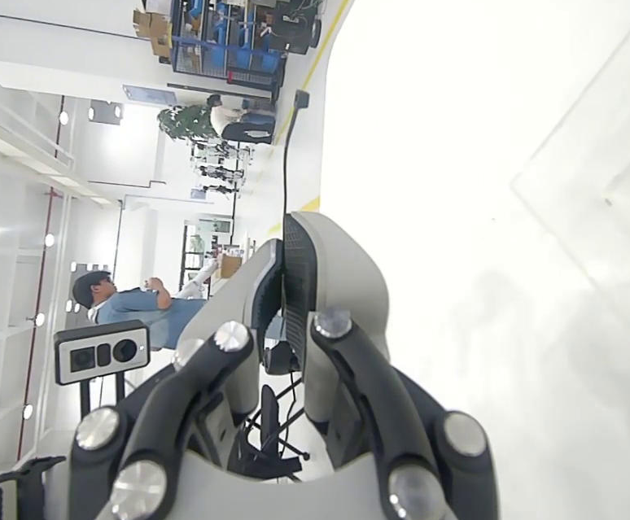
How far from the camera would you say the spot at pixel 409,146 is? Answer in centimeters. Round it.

roughly 33 centimetres

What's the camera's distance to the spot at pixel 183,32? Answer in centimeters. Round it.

roughly 387 centimetres

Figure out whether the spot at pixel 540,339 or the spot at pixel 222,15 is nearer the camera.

the spot at pixel 540,339

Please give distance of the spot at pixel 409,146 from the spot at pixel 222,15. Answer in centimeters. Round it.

roughly 443 centimetres

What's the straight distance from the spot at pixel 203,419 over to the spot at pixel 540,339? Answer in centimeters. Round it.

roughly 18 centimetres

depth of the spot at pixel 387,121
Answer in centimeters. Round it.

roughly 37 centimetres

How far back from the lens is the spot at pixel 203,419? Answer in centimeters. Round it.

roughly 8 centimetres

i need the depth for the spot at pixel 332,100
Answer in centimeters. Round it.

roughly 57 centimetres

